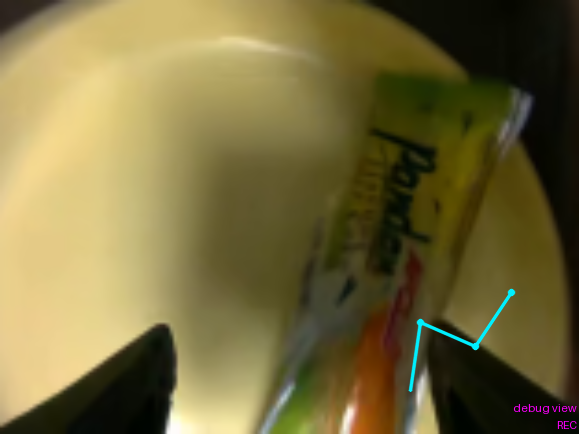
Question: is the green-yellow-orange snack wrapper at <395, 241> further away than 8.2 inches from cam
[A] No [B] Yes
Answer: A

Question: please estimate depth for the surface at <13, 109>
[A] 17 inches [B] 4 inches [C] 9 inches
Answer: B

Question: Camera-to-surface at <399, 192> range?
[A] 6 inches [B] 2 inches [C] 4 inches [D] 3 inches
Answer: C

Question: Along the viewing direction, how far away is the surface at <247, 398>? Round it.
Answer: 5 inches

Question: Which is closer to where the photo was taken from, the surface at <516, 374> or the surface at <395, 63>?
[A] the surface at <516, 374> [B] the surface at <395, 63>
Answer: A

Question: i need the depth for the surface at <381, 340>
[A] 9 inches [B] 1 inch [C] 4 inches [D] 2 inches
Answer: C

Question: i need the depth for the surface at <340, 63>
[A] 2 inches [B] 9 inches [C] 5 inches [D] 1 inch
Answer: C

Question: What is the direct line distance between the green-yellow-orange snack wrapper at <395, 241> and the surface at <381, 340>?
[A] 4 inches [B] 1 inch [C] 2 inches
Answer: B

